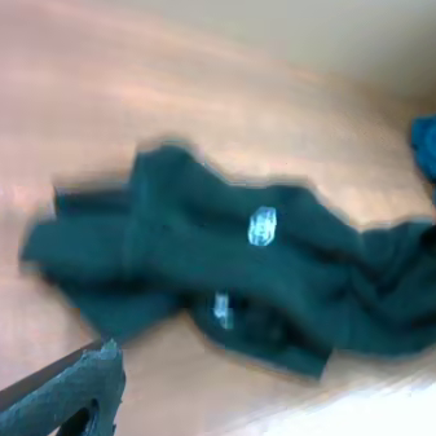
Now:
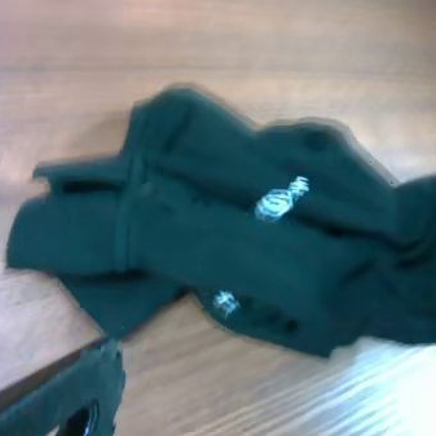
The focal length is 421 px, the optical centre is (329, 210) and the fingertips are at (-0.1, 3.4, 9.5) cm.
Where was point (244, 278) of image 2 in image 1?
[242, 281]
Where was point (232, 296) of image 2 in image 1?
[228, 302]
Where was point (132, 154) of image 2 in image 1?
[139, 185]
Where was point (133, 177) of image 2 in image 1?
[141, 200]
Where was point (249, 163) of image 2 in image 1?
[236, 200]
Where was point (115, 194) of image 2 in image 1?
[124, 213]
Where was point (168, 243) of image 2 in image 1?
[172, 252]
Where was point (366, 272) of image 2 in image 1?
[347, 295]
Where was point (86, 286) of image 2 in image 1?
[86, 295]
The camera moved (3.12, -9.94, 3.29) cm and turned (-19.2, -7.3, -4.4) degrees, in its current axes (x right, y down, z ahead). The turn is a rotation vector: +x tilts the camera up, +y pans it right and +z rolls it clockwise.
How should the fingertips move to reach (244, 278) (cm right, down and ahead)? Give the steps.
Match in image 1: (242, 281)
Lens distortion: small
Corrected for the turn = (242, 281) rotated by (19.2, 7.3, 4.4) degrees = (297, 134)
Shift in y = 134 - 278 = -144 px
Pixels from centre = 134 - 210 = -76 px
Depth = (focal length × move down - pixels from centre × move ahead) / shift = (421 × (-9.94) - (-76) × 3.29) / (-144) = (-4184.74 - (-250.04)) / (-144) = -3934.7 / (-144) = 27.3 cm
Right of the camera = (x - centre x) × depth / focal length = (244 - 329) × 27.3 / 421 = -5.5 cm
Down from the camera = (y - centre y) × depth / focal length = (278 - 210) × 27.3 / 421 = 4.4 cm
Offset = (right, down, depth) - fingertips = (-5.5, 4.4, 27.3) - (-0.1, 3.4, 9.5) = (-5.4, 1.0, 17.8) cm
Would the fingertips close on that exact spot? no
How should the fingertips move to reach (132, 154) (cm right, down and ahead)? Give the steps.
Match in image 1: (139, 185)
Lens distortion: small
Corrected for the turn = (139, 185) rotated by (19.2, 7.3, 4.4) degrees = (196, 26)
Shift in y = 26 - 154 = -128 px
Pixels from centre = 26 - 210 = -184 px
Depth = (focal length × move down - pixels from centre × move ahead) / shift = (421 × (-9.94) - (-184) × 3.29) / (-128) = (-4184.74 - (-605.36)) / (-128) = -3579.38 / (-128) = 28.0 cm
Right of the camera = (x - centre x) × depth / focal length = (132 - 329) × 28.0 / 421 = -13.1 cm
Down from the camera = (y - centre y) × depth / focal length = (154 - 210) × 28.0 / 421 = -3.7 cm
Offset = (right, down, depth) - fingertips = (-13.1, -3.7, 28.0) - (-0.1, 3.4, 9.5) = (-13.0, -7.1, 18.5) cm
Would the fingertips close on that exact spot? no
